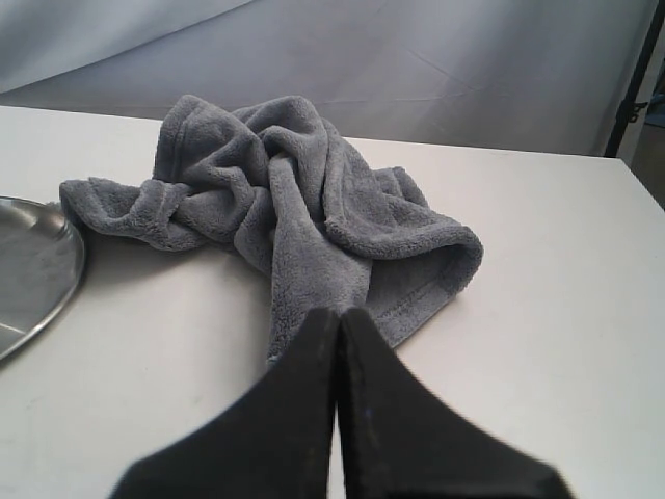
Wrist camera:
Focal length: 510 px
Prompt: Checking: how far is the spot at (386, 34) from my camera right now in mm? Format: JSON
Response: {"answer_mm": 759}

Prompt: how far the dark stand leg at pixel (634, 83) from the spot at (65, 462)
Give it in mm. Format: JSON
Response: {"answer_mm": 834}

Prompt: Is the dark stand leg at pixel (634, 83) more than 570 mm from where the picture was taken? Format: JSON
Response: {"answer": true}

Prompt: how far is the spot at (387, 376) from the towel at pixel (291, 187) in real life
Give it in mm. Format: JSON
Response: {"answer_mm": 231}

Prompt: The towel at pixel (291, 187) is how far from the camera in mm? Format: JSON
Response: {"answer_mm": 308}

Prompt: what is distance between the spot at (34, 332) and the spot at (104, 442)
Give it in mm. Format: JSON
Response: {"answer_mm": 84}

